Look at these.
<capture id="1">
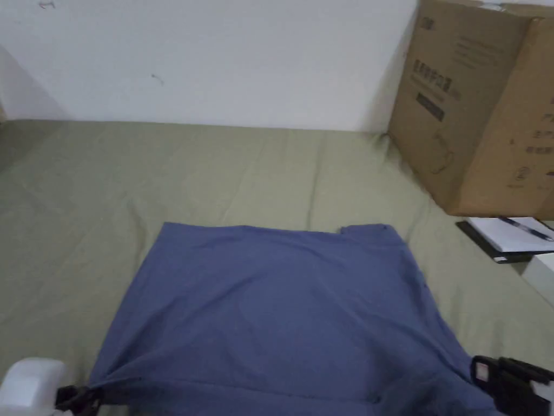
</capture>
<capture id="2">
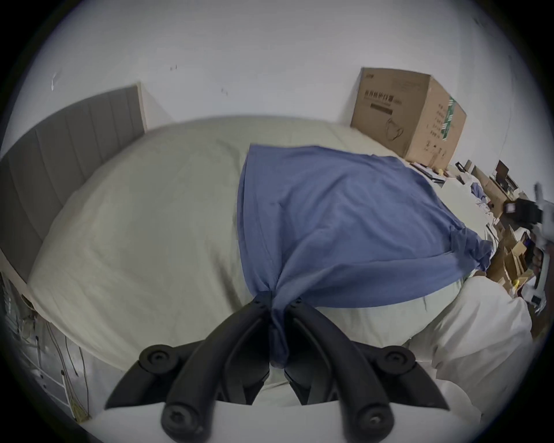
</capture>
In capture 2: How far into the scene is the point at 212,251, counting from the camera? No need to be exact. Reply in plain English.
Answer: From the lens, the point at 212,251 is about 20 centimetres away.
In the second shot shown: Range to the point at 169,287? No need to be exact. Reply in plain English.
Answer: The point at 169,287 sits 16 centimetres from the camera.
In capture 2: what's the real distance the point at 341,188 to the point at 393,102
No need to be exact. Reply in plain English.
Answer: As the crow flies, the point at 341,188 to the point at 393,102 is 88 centimetres.
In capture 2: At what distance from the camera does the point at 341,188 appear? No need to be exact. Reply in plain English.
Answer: The depth at the point at 341,188 is 29 centimetres.
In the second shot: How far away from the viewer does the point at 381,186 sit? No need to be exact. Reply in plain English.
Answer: From the lens, the point at 381,186 is about 33 centimetres away.
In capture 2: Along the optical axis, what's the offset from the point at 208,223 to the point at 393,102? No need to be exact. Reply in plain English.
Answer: With the point at 208,223 set to zero depth, the point at 393,102 sits at 38 centimetres.
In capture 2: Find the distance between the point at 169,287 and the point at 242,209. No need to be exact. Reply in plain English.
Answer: Straight-line distance, the point at 169,287 to the point at 242,209: 15 centimetres.
